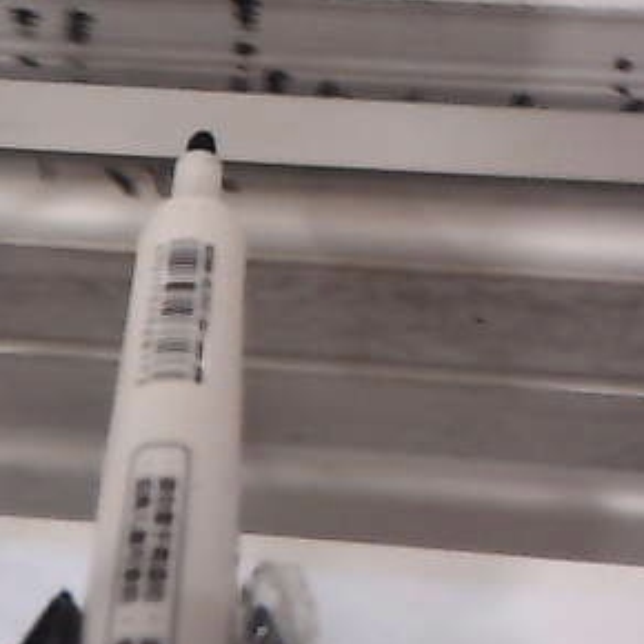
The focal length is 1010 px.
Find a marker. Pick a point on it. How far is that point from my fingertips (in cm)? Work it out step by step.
Where the fingertips would meet: at (147, 636), depth ≈ 9.6 cm
Marker: at (163, 600), depth ≈ 9.2 cm
Forward = object depth − fingertip depth = 9.2 − 9.6 = -0.4 cm
Right of the fingertips ≈ 0.2 cm
Down from the fingertips ≈ -0.5 cm
Straight-line distance = √(forward² + right² + down²) = √((-0.4)² + 0.2² + (-0.5)²) = 0.7 cm
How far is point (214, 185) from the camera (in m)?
0.148
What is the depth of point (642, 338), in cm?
16.1
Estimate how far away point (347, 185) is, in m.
0.178
